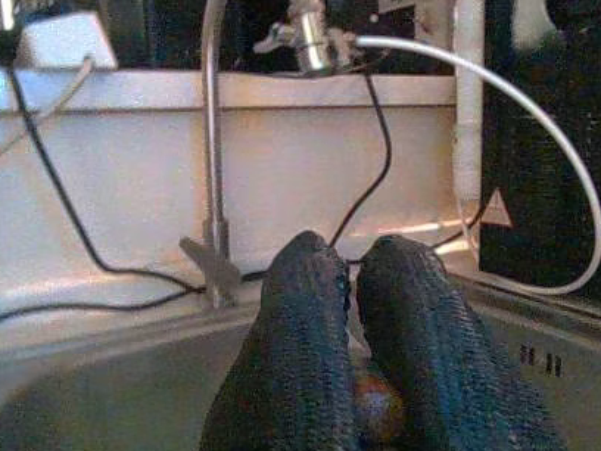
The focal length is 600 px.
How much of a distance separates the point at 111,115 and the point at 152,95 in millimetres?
45

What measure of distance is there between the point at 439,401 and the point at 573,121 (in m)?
0.584

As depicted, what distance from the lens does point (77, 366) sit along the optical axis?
0.486 metres

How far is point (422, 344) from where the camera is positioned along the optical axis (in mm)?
72

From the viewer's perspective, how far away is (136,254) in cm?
61.5

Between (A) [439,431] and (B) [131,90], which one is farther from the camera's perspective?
(B) [131,90]

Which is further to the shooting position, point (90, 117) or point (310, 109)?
point (310, 109)

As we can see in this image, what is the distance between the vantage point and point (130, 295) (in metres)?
0.596

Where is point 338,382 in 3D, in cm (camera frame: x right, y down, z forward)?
(0.4, 1.7, 6.4)

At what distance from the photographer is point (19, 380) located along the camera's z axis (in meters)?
0.453

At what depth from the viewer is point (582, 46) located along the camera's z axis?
1.842 feet

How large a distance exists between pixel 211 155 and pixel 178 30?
188mm

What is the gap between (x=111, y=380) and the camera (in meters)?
0.507

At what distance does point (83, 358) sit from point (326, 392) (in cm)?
47.8

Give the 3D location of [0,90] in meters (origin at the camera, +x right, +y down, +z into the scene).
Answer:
(-0.256, -0.115, 0.505)

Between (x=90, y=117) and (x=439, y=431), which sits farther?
(x=90, y=117)

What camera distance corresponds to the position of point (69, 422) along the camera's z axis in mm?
474

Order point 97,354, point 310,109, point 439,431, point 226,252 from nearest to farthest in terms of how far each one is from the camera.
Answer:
1. point 439,431
2. point 97,354
3. point 226,252
4. point 310,109

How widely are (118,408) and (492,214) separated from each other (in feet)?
1.460

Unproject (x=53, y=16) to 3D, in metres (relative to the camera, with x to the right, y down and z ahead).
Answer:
(-0.211, -0.178, 0.505)

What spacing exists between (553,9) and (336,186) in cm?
30.5

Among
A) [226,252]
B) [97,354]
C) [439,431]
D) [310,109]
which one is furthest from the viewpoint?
[310,109]

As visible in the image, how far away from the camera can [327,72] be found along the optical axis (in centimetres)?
43.4
